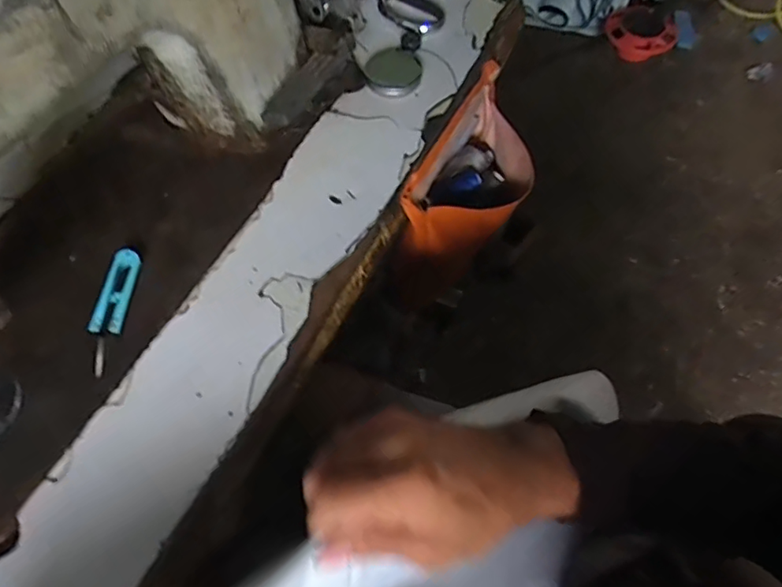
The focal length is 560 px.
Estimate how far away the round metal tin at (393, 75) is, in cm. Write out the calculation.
Edge pixels: (363, 70), (423, 70)
True span across the line of sight ≈ 5.8 cm
Apparent span = 423 − 363 = 60 px
Depth = focal length × true span / apparent span = 560 × 5.8 / 60 = 54.1 cm
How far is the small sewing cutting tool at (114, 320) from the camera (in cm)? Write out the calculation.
Edge pixels: (138, 252), (94, 374)
True span across the line of sight ≈ 10.0 cm
Apparent span = √((138 − 94)² + (374 − 252)²) = 130 px
Depth = focal length × true span / apparent span = 560 × 10.0 / 130 = 43.1 cm
